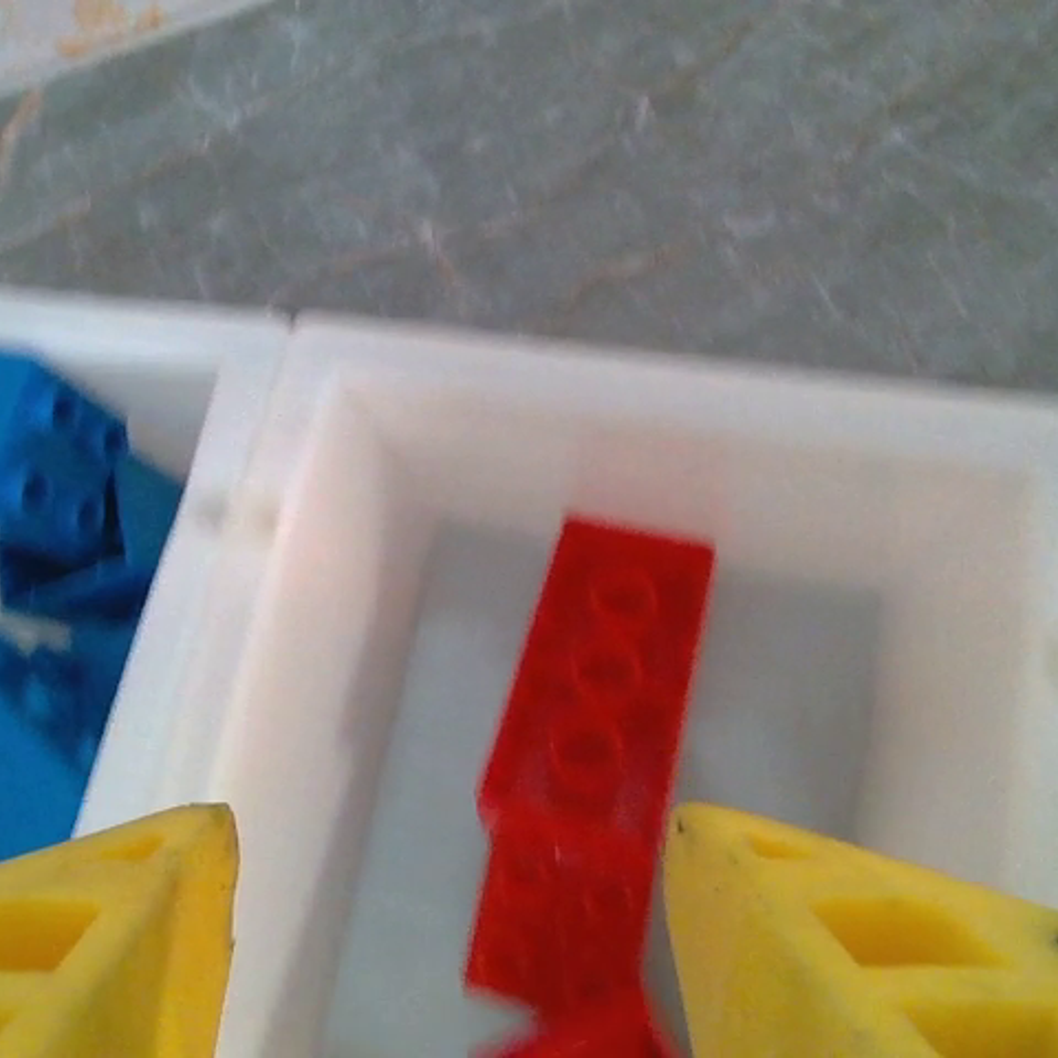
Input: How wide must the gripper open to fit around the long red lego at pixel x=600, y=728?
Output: Just about 3.0 cm.
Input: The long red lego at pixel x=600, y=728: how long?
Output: close to 5.4 cm
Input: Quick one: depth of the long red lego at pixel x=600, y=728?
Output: I'd say 15.3 cm.
